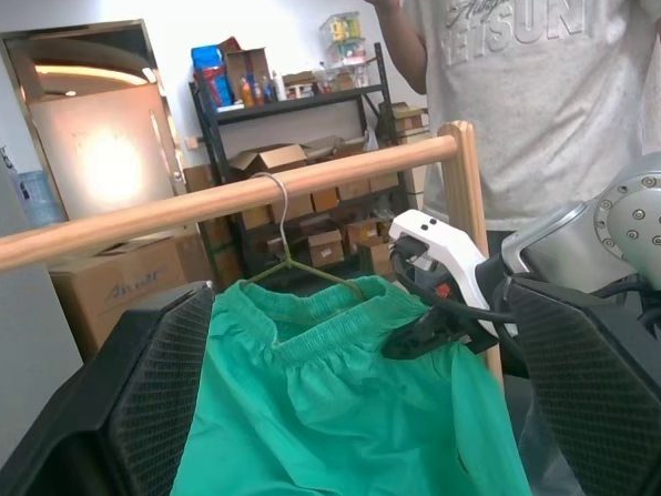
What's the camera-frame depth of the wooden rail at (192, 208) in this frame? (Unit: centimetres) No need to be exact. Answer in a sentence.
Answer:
The photo places the wooden rail at (192, 208) at a depth of 40 centimetres.
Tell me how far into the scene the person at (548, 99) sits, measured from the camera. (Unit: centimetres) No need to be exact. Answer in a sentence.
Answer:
Judging by eye, the person at (548, 99) is 72 centimetres from the camera.
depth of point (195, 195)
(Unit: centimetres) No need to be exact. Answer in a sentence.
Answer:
Point (195, 195) has a depth from the camera of 41 centimetres.
